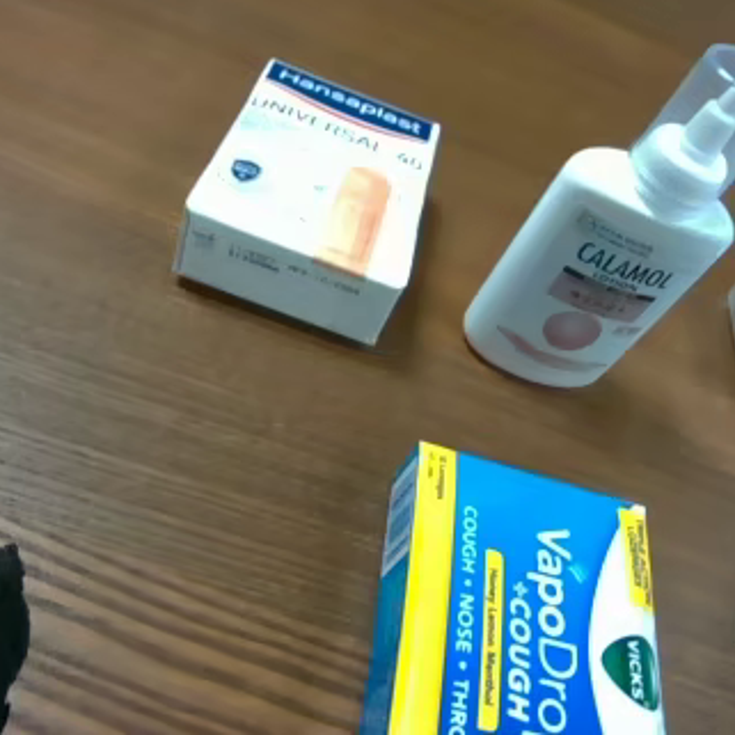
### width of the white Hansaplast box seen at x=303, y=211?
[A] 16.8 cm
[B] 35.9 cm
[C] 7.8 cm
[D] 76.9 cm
[C]

